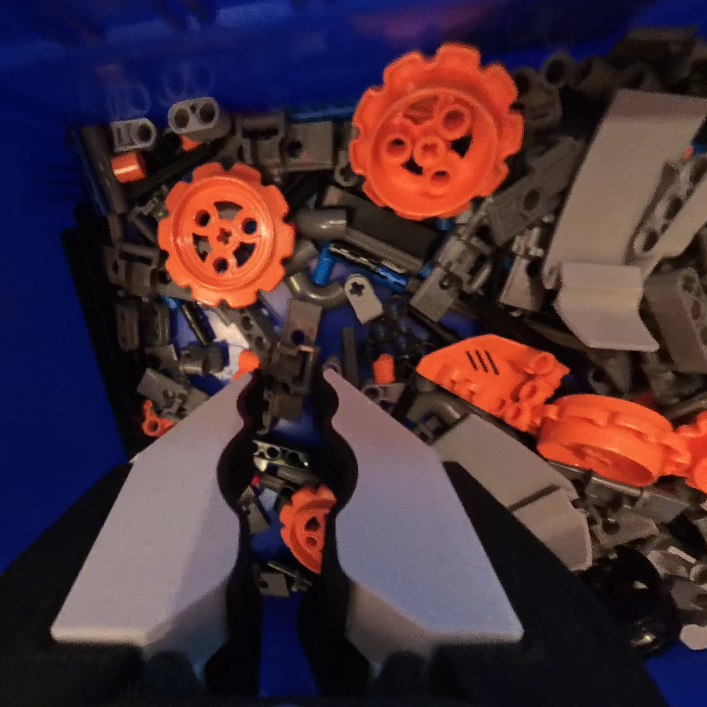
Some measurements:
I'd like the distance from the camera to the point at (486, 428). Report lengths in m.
0.148
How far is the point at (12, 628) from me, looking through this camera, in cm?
5.2
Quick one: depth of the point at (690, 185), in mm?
122
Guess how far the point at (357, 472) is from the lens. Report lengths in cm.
9.0
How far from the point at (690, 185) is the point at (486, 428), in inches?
2.9
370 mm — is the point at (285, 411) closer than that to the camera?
Yes
